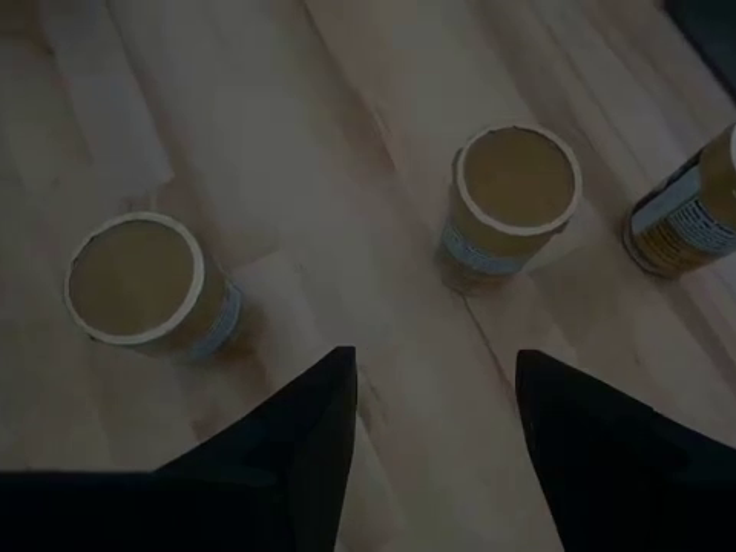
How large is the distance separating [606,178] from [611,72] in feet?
0.298

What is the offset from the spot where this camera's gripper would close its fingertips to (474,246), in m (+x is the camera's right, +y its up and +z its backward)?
(0.036, 0.034, -0.135)

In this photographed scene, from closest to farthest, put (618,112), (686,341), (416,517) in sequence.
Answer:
(416,517) → (686,341) → (618,112)

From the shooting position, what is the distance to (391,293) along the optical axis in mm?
322

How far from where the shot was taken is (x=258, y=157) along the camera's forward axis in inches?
13.78

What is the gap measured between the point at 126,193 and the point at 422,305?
0.212 meters

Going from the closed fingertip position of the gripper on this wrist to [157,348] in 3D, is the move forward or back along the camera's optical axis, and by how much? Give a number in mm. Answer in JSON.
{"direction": "forward", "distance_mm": 110}

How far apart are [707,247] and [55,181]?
412 mm

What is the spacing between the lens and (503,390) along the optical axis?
30.4cm

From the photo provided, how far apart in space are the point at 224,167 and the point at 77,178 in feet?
0.323

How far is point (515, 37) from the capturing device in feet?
1.237

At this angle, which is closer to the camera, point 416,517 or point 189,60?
point 416,517

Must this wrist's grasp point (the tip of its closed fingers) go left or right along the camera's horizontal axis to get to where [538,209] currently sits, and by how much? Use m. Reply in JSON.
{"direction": "right", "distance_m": 0.060}

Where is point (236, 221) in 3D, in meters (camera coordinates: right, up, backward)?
(-0.087, 0.036, -0.337)

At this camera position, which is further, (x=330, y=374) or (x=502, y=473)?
(x=502, y=473)

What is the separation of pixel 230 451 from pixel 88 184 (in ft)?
1.119

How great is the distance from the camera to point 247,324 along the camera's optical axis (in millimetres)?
318

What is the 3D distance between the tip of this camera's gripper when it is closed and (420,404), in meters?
0.204

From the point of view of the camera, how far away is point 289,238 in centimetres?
33.3

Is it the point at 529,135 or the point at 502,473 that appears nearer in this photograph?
the point at 529,135

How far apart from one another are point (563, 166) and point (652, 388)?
171 mm

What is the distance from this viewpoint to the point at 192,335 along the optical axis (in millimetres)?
224

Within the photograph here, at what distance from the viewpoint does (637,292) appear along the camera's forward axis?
32.1 centimetres

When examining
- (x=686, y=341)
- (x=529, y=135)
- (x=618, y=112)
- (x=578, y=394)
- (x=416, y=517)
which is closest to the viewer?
(x=578, y=394)

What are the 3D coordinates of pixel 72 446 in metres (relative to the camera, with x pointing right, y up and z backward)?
(-0.172, -0.100, -0.298)

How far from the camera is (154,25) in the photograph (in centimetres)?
38.1

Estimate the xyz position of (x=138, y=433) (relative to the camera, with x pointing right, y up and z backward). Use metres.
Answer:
(-0.135, -0.093, -0.299)
